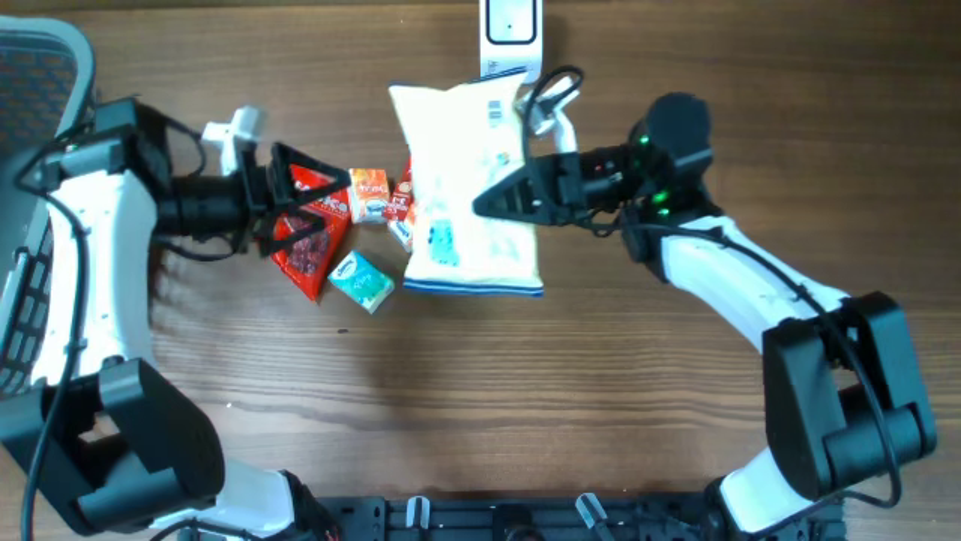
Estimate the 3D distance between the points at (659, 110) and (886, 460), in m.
0.32
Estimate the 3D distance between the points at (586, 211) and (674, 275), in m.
0.10
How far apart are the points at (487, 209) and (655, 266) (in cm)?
17.3
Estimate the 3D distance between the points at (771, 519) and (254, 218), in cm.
54.2
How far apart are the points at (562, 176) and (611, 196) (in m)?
0.05
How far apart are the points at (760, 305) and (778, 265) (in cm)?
5.3
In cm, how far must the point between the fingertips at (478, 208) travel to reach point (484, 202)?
1.1
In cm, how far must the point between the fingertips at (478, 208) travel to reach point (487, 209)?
1.1
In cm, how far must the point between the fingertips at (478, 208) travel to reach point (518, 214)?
4.1
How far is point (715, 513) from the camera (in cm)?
69.7
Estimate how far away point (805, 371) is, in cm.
44.8
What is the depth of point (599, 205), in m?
0.67
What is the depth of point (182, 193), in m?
0.62
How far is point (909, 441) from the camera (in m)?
0.46
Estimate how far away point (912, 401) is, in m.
0.46
